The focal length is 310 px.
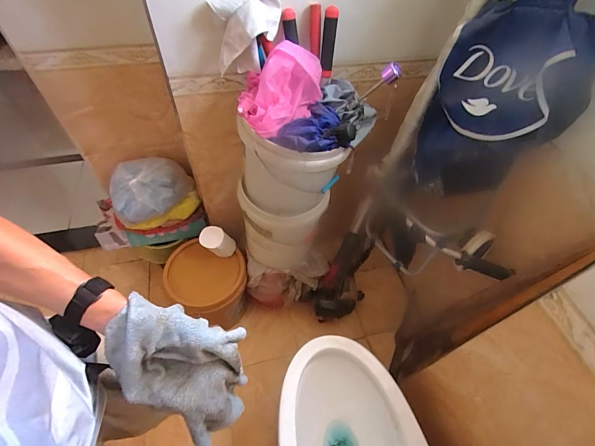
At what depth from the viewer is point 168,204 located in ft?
3.524

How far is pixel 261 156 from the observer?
0.746 m

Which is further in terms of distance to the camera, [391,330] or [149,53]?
[391,330]

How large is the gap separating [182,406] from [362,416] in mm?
709

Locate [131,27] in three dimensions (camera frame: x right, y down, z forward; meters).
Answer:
(-0.439, -0.518, 0.826)

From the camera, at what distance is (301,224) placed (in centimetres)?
92.7

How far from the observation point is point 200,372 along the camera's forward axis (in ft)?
1.422

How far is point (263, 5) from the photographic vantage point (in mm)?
659

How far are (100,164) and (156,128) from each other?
27.6 cm

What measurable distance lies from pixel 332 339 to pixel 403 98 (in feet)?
2.629

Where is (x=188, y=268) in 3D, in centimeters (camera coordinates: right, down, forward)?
(-41.8, 17.4, 119.5)

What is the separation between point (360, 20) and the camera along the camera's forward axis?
95.3cm

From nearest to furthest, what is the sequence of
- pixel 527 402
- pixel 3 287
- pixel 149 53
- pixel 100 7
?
pixel 3 287, pixel 527 402, pixel 100 7, pixel 149 53

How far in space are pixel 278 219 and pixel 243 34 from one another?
0.476 m

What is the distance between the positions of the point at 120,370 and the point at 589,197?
0.907 m

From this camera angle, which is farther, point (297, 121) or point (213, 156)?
point (213, 156)

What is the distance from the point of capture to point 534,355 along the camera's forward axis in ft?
1.810

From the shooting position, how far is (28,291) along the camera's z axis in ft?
1.236

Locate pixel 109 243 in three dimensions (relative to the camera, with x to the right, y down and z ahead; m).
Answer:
(-0.733, 0.082, 1.220)

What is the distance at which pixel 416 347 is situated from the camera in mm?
1274

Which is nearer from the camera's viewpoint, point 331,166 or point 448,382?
point 331,166

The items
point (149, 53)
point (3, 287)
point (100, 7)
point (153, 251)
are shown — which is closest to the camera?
point (3, 287)

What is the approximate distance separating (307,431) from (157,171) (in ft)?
3.271
